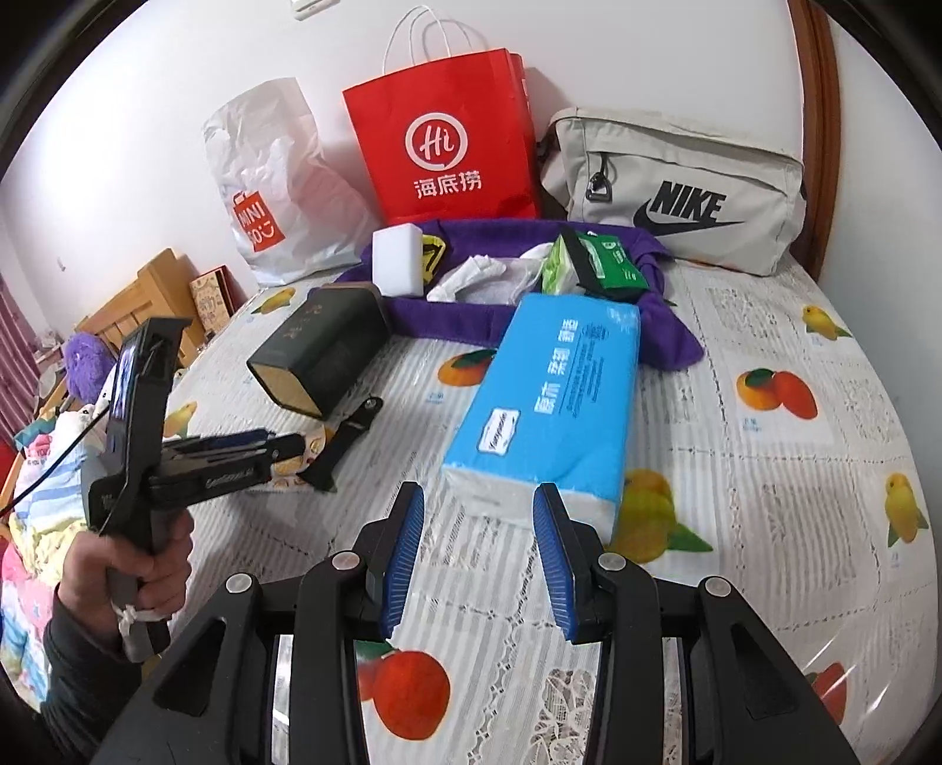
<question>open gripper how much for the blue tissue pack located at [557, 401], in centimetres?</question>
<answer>It measures about 8.5 cm.</answer>
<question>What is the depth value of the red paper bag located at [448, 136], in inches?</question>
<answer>14.8 in from the camera.</answer>
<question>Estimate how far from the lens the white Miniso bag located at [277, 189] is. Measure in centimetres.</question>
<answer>Its depth is about 37.4 cm.</answer>
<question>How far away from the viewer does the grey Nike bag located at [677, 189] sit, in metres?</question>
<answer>About 0.317 m.</answer>
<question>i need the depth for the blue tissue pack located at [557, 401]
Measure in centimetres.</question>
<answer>I'd say 18.3 cm.</answer>
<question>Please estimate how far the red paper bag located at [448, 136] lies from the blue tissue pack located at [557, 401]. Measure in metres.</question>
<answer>approx 0.400 m</answer>
